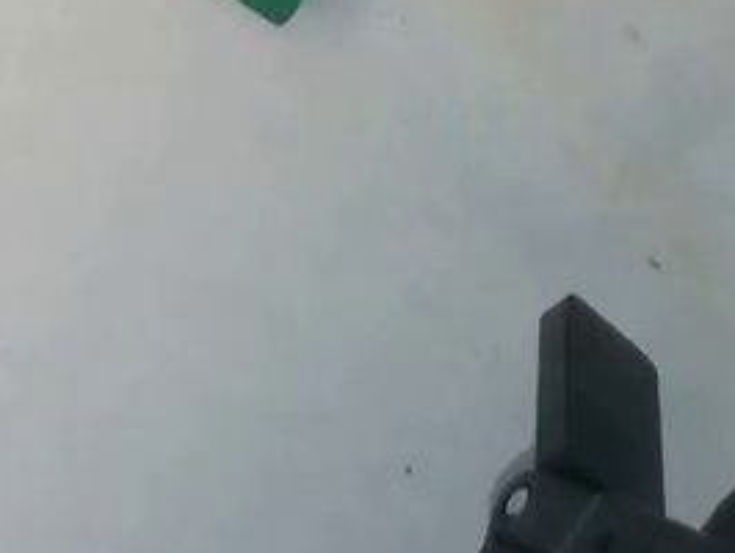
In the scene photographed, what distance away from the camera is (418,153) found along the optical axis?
0.461 m

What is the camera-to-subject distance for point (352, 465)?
1.745 feet

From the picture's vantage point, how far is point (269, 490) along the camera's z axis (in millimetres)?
545

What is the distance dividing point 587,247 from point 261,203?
0.303 ft

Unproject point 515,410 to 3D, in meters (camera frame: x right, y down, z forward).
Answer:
(0.044, 0.040, 0.505)

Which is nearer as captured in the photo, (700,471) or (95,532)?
(700,471)

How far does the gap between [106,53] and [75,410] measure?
0.129 meters

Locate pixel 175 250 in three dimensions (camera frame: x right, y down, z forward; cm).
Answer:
(-5.5, -0.7, 49.7)

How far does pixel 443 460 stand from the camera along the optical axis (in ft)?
1.716

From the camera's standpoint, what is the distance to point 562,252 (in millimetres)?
470

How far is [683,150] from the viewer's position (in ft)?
1.455

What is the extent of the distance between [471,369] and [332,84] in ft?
0.324

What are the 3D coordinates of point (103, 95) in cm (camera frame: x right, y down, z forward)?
(-7.0, -4.8, 47.2)

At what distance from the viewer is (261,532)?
557mm

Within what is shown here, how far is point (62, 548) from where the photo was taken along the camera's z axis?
57.9 cm

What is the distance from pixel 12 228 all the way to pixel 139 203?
0.041 m

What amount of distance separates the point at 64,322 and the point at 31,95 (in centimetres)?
7.7

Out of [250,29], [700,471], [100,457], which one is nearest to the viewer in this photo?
[250,29]

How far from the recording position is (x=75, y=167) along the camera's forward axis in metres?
0.487

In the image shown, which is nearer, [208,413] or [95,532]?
[208,413]

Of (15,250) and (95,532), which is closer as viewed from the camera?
(15,250)

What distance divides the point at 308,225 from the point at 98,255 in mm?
65

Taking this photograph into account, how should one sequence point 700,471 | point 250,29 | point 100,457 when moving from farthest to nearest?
1. point 100,457
2. point 700,471
3. point 250,29
